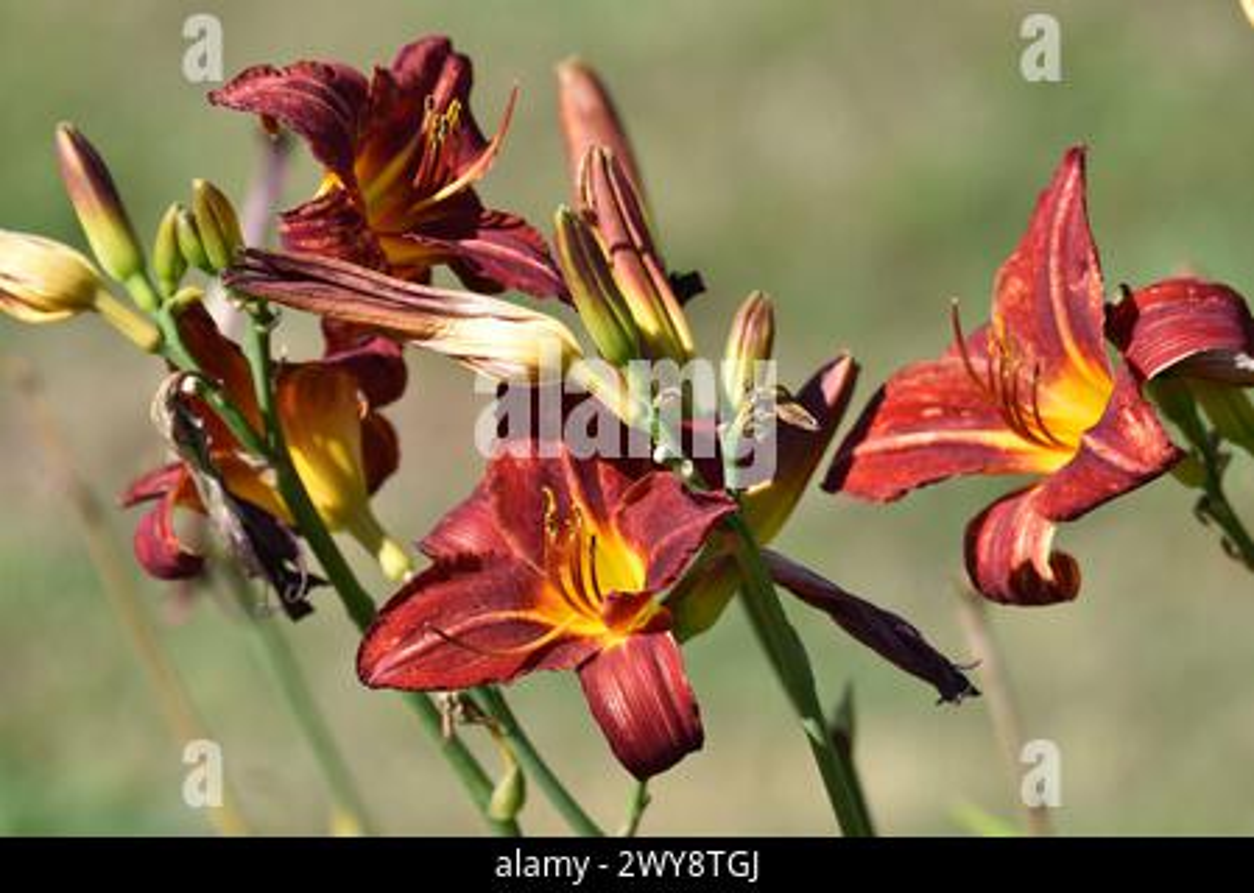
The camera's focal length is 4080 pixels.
How far is the green stem located at (344, 570) away from the dark red daylily flower located at (1020, 411)? Tell me briefly.
approx 15.6 cm
How far is the thin stem segment located at (797, 682) away from the unopened flower bud located at (635, 258)? Tell me briefly.
approx 10.1 cm
How far is the point at (501, 609) away from the point at (875, 461)? Tell me briefly.
approx 9.2 cm
How far is the elongated green bud located at (99, 205) away from the point at (1045, 383)? Tell me briefly.
approx 22.0 cm
the depth at the thin stem segment located at (797, 682)? Answer in a sentence.
It's about 86.4 cm away.
Give the depth of the elongated green bud located at (99, 205) relative to the camera. Tell me briefly.
Maybe 93.5 cm.
What depth would a depth sensor at the camera report for the dark red daylily flower located at (1020, 411)? Answer in a sentence.
It's 91.9 cm away.
I want to know how far the unopened flower bud located at (635, 258) is from the camera. Tell me briefly.
89.0 cm from the camera.
